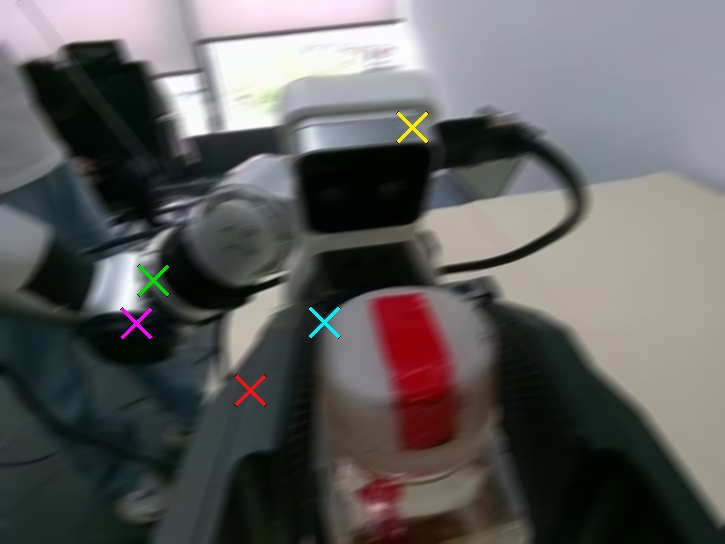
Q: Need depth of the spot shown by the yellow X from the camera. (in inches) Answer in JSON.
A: {"value_in": 4.7}
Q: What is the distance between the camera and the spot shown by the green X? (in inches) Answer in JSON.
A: {"value_in": 11.4}
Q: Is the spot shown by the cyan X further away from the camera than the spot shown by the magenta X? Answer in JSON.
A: {"value": false}
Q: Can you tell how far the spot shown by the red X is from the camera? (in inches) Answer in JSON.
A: {"value_in": 2.6}
